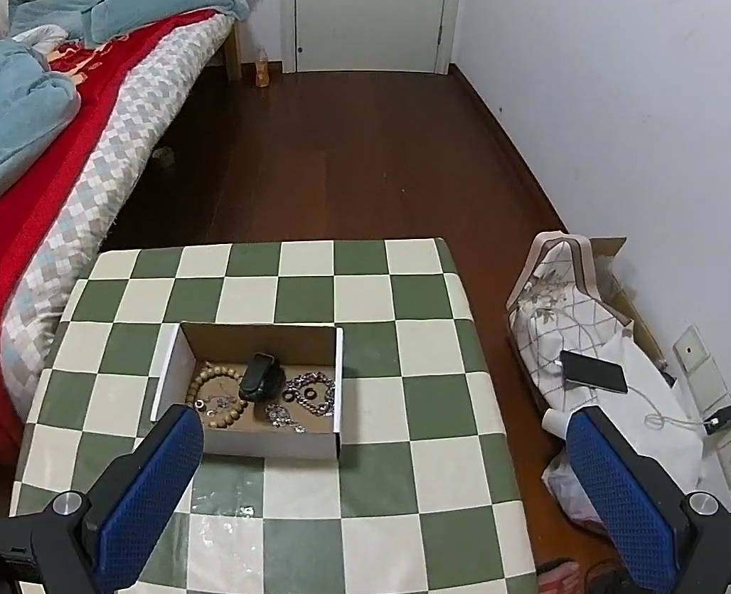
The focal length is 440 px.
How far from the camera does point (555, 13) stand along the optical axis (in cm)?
110.3

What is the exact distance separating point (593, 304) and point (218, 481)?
85.0 cm

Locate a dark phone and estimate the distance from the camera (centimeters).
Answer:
(595,371), 77.6 centimeters

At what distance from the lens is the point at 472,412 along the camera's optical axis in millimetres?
466

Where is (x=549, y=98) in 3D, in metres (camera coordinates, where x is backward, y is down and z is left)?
(-1.261, -0.658, -0.607)

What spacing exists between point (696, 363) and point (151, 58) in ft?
5.543

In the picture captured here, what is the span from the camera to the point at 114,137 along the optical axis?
0.815 m

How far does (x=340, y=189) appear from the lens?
4.809 ft

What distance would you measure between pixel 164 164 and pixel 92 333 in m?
1.239

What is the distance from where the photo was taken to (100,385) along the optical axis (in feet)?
1.504

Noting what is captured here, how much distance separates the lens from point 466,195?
1.483 metres

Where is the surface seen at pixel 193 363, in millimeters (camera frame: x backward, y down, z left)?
(-478, 78, 200)

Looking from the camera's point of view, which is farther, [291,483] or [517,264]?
[517,264]

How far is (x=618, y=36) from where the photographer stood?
83.8cm

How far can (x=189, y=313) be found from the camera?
0.540 meters

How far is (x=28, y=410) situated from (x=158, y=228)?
918mm

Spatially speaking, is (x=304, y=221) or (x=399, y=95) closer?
(x=304, y=221)

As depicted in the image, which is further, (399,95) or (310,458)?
(399,95)
